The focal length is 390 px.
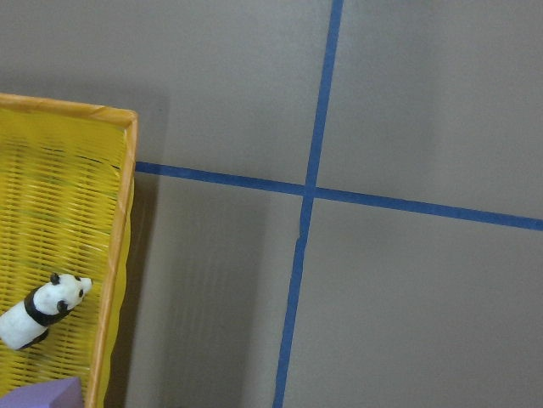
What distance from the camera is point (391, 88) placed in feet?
1.208

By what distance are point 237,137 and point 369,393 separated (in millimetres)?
269

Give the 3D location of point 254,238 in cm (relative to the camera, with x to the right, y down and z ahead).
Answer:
(-1.7, 3.4, 37.3)

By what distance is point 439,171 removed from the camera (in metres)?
0.363

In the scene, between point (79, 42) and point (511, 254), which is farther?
point (79, 42)

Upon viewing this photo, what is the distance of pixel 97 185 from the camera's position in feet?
1.223

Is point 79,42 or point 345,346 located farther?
point 79,42

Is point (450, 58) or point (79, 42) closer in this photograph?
point (450, 58)

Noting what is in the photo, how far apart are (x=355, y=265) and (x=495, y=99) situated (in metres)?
0.201

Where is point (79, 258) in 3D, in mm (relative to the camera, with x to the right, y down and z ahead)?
(-185, 54, 375)

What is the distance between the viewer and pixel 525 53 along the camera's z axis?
0.360 meters

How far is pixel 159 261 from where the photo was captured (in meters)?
0.376

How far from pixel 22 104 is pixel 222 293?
0.234 metres

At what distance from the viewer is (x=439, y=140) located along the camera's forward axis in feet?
1.193

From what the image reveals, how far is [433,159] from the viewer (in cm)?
36.3

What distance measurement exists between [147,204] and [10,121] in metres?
0.135

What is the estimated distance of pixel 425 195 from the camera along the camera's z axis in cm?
36.3

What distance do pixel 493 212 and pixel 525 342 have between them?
0.122 meters

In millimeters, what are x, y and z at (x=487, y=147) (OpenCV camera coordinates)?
(198, -51, 360)

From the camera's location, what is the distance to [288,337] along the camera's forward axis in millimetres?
369

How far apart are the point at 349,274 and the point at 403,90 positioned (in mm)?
180
